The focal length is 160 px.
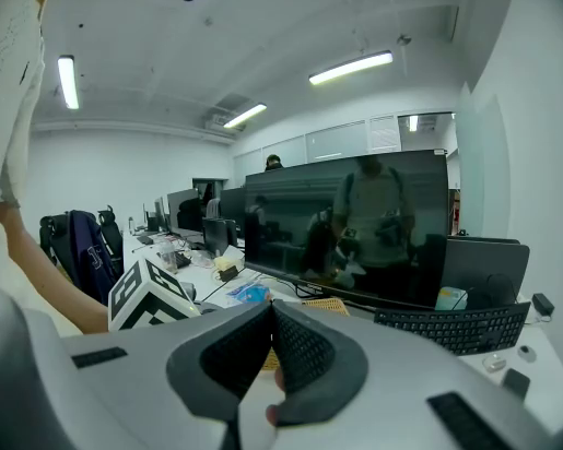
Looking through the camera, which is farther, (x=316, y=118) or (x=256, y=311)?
(x=316, y=118)

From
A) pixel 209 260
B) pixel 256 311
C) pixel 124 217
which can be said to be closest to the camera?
pixel 256 311

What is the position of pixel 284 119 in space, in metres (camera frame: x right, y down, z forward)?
(0.082, -2.213, 3.070)

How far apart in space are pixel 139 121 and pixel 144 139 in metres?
0.46

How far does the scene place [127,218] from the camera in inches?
104.71

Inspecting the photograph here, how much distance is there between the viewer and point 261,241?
0.58 meters

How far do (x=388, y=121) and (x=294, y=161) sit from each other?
1.85 meters

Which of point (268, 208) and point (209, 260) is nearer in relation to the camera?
point (268, 208)

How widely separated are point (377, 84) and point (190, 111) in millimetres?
3997

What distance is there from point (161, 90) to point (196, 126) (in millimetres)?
1270

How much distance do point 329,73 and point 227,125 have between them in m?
2.21

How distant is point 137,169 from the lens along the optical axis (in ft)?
8.86

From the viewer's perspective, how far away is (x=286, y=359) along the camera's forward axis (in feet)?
0.29

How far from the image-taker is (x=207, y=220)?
101.3 centimetres

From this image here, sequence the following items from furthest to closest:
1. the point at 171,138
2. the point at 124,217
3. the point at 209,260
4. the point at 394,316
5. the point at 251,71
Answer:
1. the point at 171,138
2. the point at 124,217
3. the point at 251,71
4. the point at 209,260
5. the point at 394,316

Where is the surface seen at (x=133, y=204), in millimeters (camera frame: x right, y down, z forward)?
(-3131, -403, 2743)

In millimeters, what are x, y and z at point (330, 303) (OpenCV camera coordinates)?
(127, 201, 395)

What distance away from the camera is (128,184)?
2.61m

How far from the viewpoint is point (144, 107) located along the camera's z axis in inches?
94.30

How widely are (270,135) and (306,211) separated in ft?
11.60

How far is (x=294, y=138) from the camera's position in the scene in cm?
306.9

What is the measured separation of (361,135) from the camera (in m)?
2.35

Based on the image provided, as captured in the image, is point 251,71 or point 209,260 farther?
point 251,71
